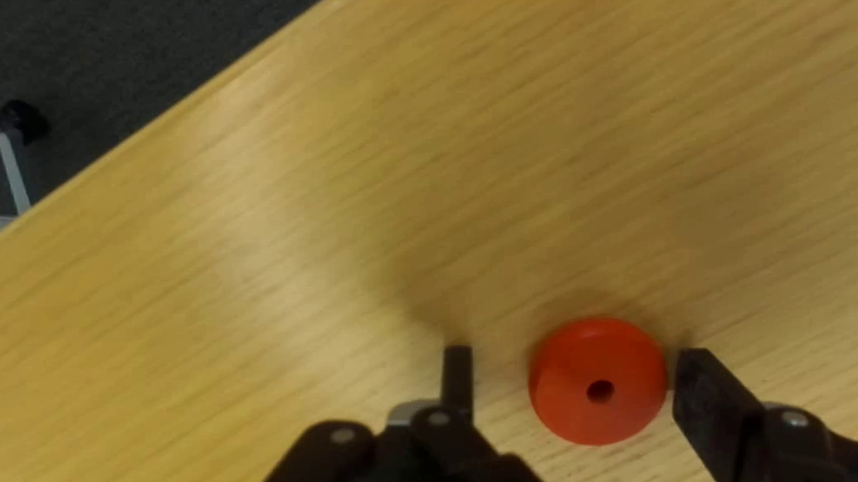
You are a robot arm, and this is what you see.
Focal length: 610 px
The orange disc width?
(a) 3.7 cm
(b) 8.1 cm
(c) 17.7 cm
(d) 1.7 cm
a
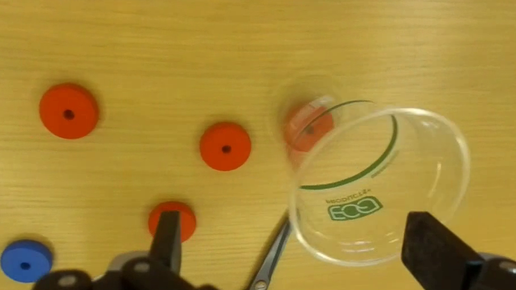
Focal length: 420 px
The blue disc width?
(a) 3.9 cm
(b) 17.9 cm
(c) 1.8 cm
(d) 8.3 cm
a
